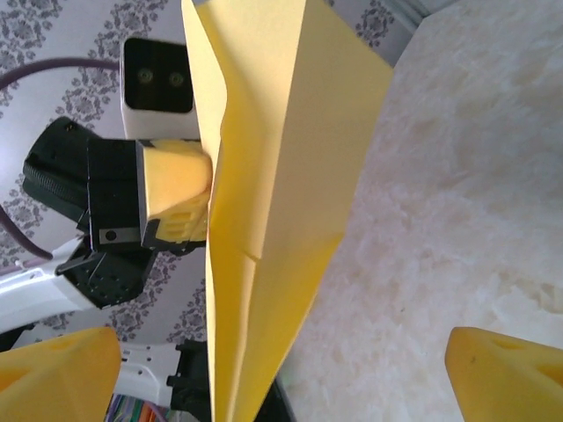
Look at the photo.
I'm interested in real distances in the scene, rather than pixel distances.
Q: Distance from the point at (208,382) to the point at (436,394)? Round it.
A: 0.27m
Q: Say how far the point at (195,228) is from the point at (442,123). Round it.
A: 0.43m
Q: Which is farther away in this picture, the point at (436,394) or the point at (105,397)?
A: the point at (436,394)
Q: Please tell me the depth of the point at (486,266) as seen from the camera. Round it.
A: 0.32m
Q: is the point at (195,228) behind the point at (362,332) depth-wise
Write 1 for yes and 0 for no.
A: 0
